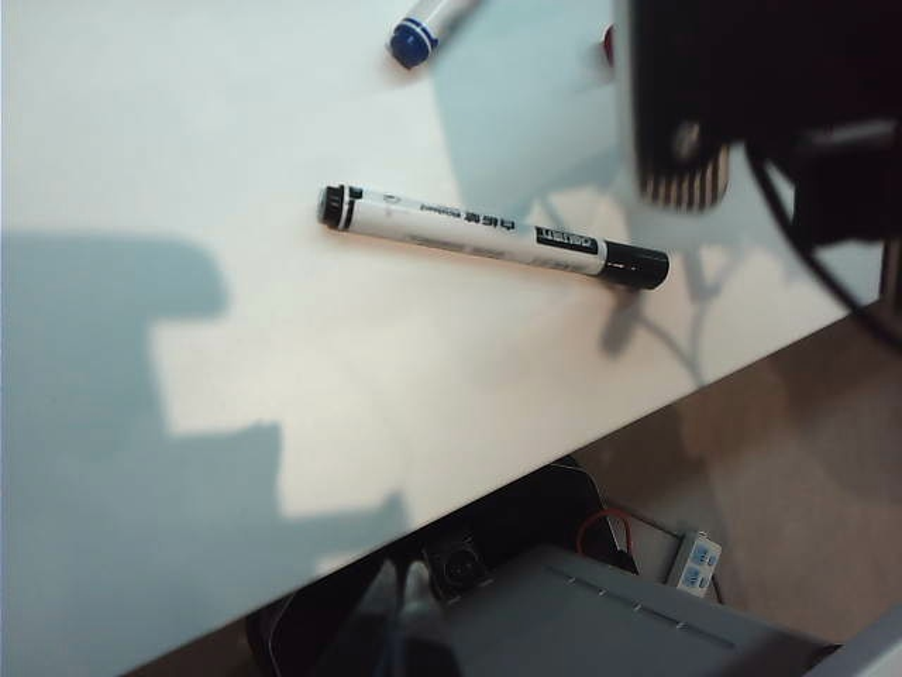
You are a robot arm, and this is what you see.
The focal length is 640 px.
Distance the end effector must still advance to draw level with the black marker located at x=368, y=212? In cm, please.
Approximately 15.5 centimeters.
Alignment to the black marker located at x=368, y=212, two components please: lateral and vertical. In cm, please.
2.6 centimeters to the left and 0.9 centimeters up should do it.
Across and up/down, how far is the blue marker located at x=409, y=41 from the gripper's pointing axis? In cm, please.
The sideways and vertical offset from the gripper's axis to the blue marker located at x=409, y=41 is 1.2 centimeters to the left and 6.1 centimeters up.
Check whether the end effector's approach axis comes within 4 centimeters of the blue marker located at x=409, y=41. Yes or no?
no
